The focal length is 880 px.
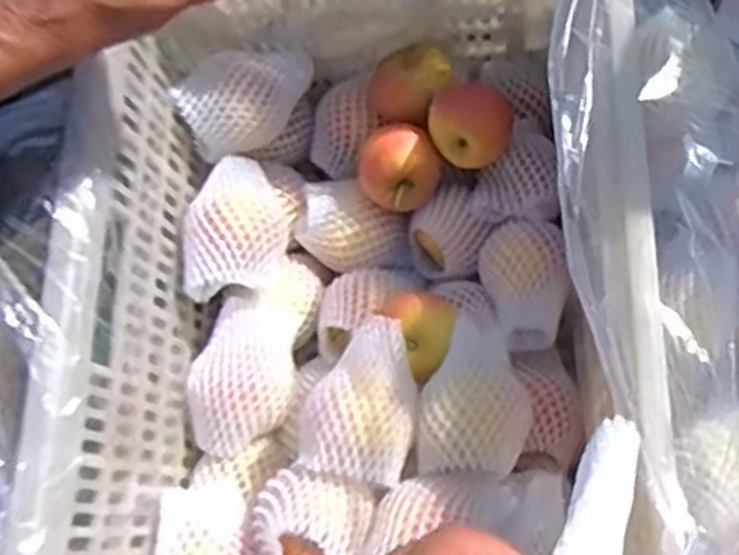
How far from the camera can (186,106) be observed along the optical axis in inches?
28.71

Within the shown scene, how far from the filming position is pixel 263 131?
768 mm

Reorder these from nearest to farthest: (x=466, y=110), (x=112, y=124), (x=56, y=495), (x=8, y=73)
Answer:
(x=8, y=73), (x=56, y=495), (x=112, y=124), (x=466, y=110)

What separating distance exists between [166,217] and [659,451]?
420mm

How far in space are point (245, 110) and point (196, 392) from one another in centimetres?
22.9

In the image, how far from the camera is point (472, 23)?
2.398 feet

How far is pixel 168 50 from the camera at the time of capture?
28.71 inches

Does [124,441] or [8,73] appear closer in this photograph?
[8,73]

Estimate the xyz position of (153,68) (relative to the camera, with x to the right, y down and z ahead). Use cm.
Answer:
(-15.9, -16.1, 70.2)

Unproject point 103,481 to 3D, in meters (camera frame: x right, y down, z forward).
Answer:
(-0.163, 0.127, 0.614)

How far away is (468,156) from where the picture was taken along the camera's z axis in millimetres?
724

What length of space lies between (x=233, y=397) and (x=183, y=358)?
0.164 feet

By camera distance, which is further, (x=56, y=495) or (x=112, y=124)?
(x=112, y=124)

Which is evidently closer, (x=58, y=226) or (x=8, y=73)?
(x=8, y=73)

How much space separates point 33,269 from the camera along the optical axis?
0.60 m

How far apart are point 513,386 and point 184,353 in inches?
10.39

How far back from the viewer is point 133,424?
657 millimetres

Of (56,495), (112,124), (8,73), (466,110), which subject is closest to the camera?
(8,73)

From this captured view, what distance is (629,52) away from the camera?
552mm

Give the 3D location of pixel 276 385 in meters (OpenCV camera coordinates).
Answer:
(-0.068, 0.083, 0.731)

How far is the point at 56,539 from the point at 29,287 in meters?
0.15

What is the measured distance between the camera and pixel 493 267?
2.392 ft

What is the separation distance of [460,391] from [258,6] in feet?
1.15
